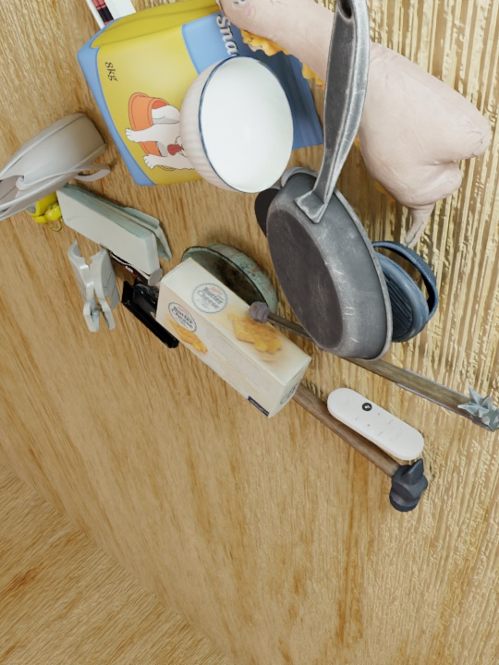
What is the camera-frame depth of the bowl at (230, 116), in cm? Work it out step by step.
Edges: (236, 56), (236, 192)
Real span across the line of sight ~ 12.2 cm
Span in the image = 192 - 56 = 136 px
Focal length ~ 850 px
Depth = focal length * real span / span in the image = 850 * 12.2 / 136 = 76.2 cm
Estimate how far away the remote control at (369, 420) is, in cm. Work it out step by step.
Edges: (328, 395), (421, 454)
Real span across the line of sight ~ 13.8 cm
Span in the image = sqrt((421 - 328)**2 + (454 - 395)**2) = 110 px
Depth = focal length * real span / span in the image = 850 * 13.8 / 110 = 106.6 cm
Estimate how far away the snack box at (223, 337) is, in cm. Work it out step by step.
Edges: (161, 279), (295, 394)
Real span across the line of sight ~ 22.4 cm
Span in the image = sqrt((295 - 161)**2 + (394 - 279)**2) = 177 px
Depth = focal length * real span / span in the image = 850 * 22.4 / 177 = 107.6 cm
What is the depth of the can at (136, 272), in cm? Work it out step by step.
Edges: (107, 251), (163, 271)
Real span across the line of sight ~ 8.8 cm
Span in the image = sqrt((163 - 107)**2 + (271 - 251)**2) = 59 px
Depth = focal length * real span / span in the image = 850 * 8.8 / 59 = 126.8 cm
